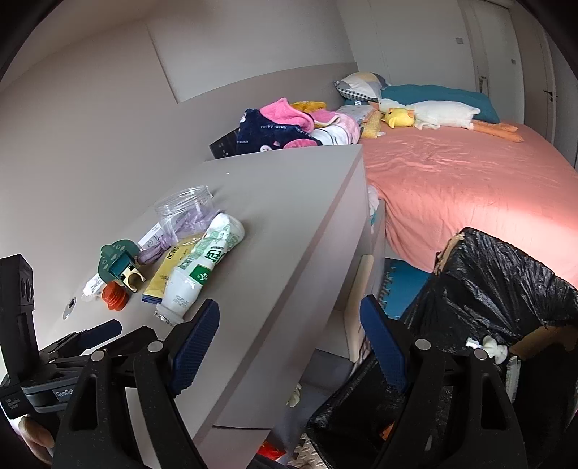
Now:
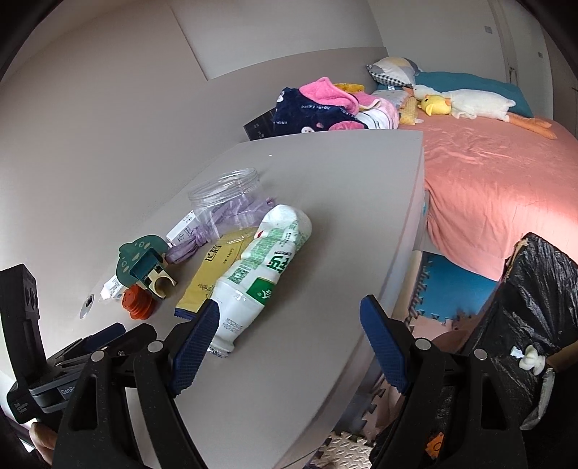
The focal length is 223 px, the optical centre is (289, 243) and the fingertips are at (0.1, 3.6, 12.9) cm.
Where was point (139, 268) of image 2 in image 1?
[116, 267]
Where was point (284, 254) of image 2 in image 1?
[217, 248]
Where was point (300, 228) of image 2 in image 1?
[231, 230]
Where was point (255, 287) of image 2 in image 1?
[196, 271]
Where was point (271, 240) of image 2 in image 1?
[210, 239]
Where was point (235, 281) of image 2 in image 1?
[183, 268]
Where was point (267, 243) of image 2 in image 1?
[207, 241]
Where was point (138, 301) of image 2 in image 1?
[114, 294]
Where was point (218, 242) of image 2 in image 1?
[177, 245]
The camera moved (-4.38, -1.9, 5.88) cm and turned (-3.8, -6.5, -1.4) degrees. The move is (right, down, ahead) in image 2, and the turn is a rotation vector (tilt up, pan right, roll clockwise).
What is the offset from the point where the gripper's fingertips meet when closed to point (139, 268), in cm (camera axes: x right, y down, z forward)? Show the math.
Same point in image 1: (116, 267)
Lens distortion: too large to triangulate
Estimated depth: about 22.0 cm
Right of the camera: about -17.9 cm
Down from the camera: about 3.0 cm
Offset = (right, down, depth) - fingertips = (-17.9, 3.0, 22.0) - (0.1, 3.6, 12.9) = (-18.0, -0.6, 9.1) cm
Between the fingers? no
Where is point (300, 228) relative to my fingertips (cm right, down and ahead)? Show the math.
Same point in image 1: (231, 230)
Lens distortion: small
With the camera's turn undone = (231, 230) rotated by (3.8, 6.5, 1.4) degrees = (258, 214)
Shift in x = 258 - 300 = -42 px
Pixels from centre = 258 - 289 = -31 px
Depth = (focal length * move right - pixels from centre * move ahead) / shift = (223 * (-4.38) - (-31) * 5.88) / (-42) = (-976.74 - (-182.28)) / (-42) = -794.46 / (-42) = 18.9 cm
Right of the camera = (x - centre x) * depth / focal length = (300 - 289) * 18.9 / 223 = 0.9 cm
Down from the camera = (y - centre y) * depth / focal length = (228 - 243) * 18.9 / 223 = -1.3 cm
Offset = (right, down, depth) - fingertips = (0.9, -1.3, 18.9) - (0.1, 3.6, 12.9) = (0.8, -4.9, 6.0) cm
Between the fingers? no
